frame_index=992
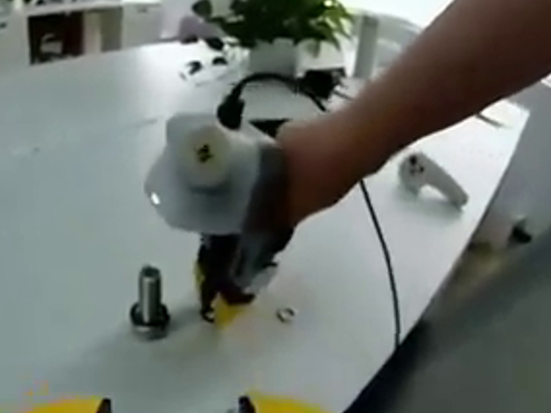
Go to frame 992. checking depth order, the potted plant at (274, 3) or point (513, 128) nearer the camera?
The potted plant at (274, 3)
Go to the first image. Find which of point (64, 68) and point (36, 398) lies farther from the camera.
Point (64, 68)
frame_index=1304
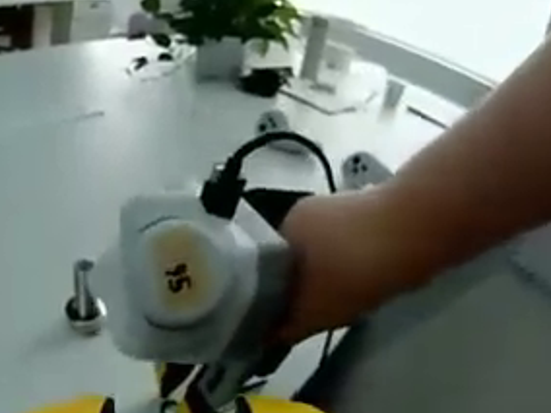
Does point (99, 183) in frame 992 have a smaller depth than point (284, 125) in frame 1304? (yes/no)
Yes
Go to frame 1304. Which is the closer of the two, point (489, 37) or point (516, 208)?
Point (516, 208)
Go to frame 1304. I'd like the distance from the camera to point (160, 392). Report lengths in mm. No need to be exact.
293 millimetres
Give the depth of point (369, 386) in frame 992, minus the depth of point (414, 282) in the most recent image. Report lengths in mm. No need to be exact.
148 millimetres
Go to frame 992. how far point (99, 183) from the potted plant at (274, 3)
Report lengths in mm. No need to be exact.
716 millimetres
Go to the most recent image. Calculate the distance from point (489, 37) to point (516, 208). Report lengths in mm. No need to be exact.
2610 millimetres
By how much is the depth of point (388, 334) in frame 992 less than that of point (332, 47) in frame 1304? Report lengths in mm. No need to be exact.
1226 millimetres
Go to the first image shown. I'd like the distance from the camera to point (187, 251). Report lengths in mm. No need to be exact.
457 millimetres
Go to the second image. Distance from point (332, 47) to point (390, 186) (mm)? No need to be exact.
1582 millimetres
